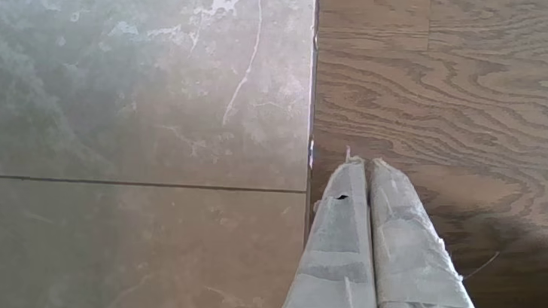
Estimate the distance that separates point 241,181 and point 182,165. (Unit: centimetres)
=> My estimate is 7.3 centimeters.
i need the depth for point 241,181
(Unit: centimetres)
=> Maybe 58.8 centimeters.
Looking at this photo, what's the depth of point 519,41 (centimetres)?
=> I'd estimate 55.0 centimeters.
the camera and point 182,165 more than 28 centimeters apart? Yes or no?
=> Yes.
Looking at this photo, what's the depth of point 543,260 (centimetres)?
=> About 54.6 centimeters from the camera.
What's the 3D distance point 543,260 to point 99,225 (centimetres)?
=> 54.0 centimeters
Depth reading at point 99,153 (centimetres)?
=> Somewhere near 61.0 centimeters.
